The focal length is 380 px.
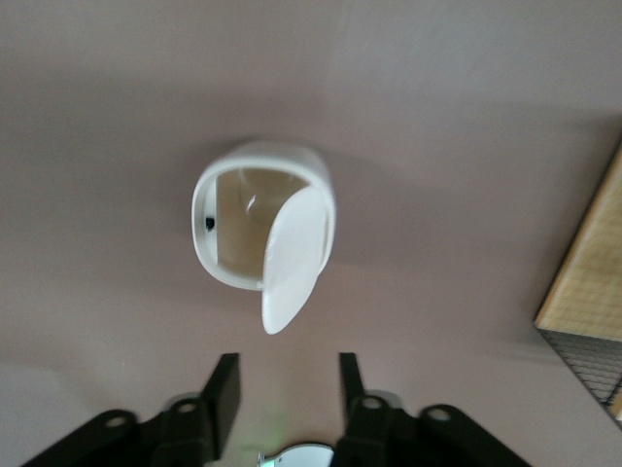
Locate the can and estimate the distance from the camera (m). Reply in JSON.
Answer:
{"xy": [260, 216], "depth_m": 0.464}

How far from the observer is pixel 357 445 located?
8.2 centimetres

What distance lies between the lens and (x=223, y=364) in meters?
0.142

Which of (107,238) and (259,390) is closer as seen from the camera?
(107,238)

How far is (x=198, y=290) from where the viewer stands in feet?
1.755

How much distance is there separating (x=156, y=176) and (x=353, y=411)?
0.438 metres

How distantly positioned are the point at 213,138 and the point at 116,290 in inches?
10.72

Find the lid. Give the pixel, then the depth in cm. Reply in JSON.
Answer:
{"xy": [294, 254], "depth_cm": 30.7}

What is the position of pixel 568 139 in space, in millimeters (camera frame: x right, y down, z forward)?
(298, -112, 438)

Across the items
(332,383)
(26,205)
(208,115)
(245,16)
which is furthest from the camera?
(332,383)

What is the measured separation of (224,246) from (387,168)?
0.722ft

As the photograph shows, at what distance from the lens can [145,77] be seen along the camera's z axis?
1.388 ft

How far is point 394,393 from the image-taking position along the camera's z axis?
0.603 metres

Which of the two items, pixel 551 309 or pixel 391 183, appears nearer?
pixel 391 183

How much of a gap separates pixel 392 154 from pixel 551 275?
284 millimetres

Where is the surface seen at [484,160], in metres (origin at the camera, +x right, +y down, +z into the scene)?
(0.204, -0.090, 0.450)

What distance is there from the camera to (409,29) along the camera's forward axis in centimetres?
39.7

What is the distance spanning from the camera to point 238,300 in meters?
0.540

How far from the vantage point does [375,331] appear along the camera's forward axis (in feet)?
1.821
